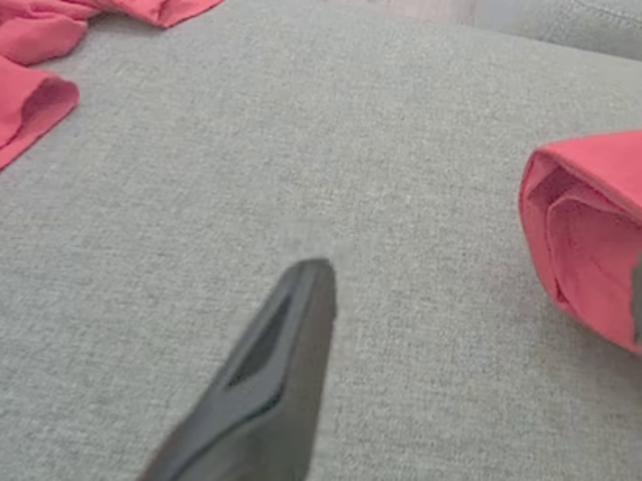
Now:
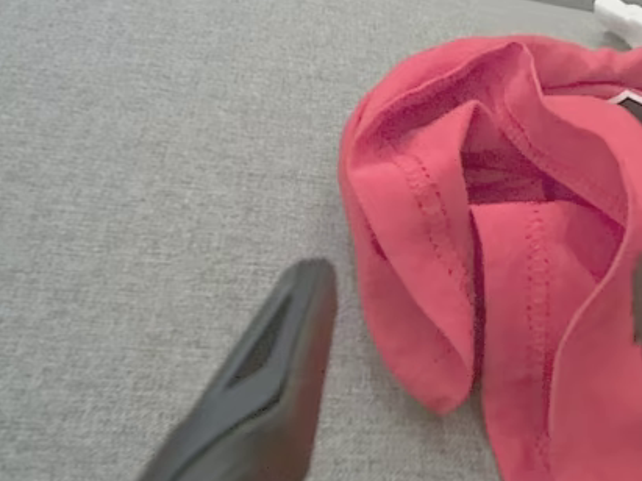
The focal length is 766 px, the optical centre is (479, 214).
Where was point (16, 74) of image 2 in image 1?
[272, 106]
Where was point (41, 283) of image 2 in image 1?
[315, 251]
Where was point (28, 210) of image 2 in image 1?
[298, 202]
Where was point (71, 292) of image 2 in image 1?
[336, 259]
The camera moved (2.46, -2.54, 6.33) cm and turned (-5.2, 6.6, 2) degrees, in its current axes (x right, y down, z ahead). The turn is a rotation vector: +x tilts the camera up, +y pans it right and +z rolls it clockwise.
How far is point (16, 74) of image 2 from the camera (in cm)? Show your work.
In image 1: (272, 106)
Lens distortion: too large to triangulate
Depth ≈ 25.1 cm
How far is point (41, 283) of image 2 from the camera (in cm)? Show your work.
In image 1: (315, 251)
Lens distortion: small
With the camera's turn undone = (315, 251) rotated by (5.2, -6.6, -2) degrees = (220, 189)
Parallax in x = 220 − 41 = 179 px
Pixels from centre = 220 − 479 = -259 px
Depth = (focal length × move right − pixels from centre × move ahead) ÷ parallax = (766 × 2.46 − (-259) × 6.33) ÷ 179 = (1884.36 − (-1639.47)) ÷ 179 = 3523.83 ÷ 179 = 19.7 cm
